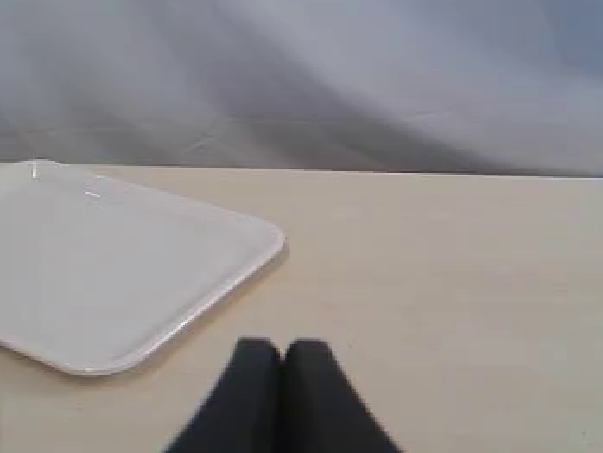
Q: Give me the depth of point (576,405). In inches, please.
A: 18.2
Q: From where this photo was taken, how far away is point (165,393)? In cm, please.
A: 45.9
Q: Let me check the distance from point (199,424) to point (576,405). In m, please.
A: 0.408
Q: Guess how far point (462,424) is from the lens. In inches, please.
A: 17.5
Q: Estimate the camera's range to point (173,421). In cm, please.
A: 44.0
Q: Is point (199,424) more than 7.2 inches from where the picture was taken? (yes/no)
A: no
